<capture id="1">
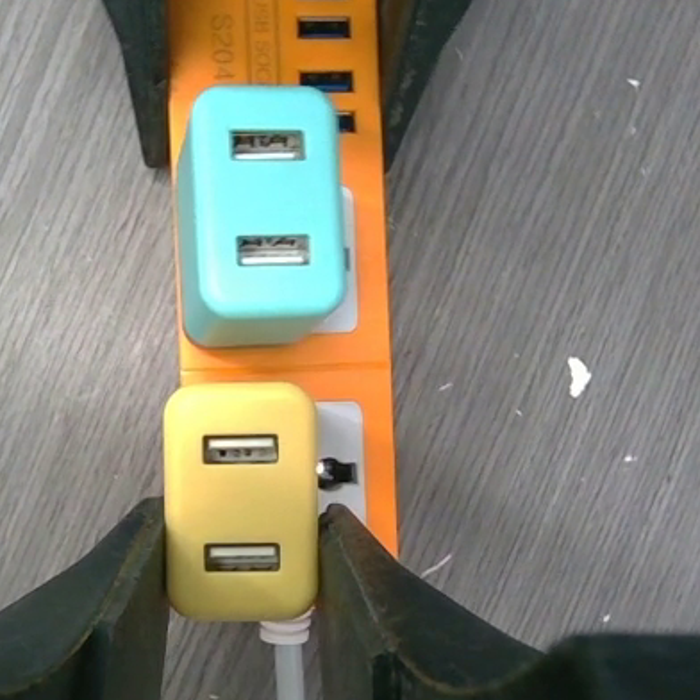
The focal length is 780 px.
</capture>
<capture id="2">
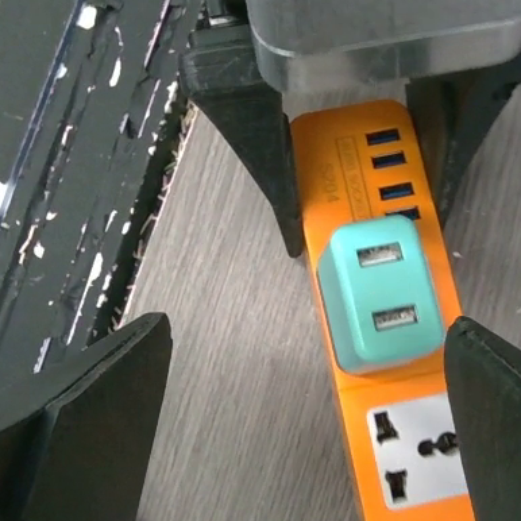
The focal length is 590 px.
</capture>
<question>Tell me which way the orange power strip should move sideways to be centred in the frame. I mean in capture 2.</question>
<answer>left</answer>
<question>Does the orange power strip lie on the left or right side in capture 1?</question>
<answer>left</answer>
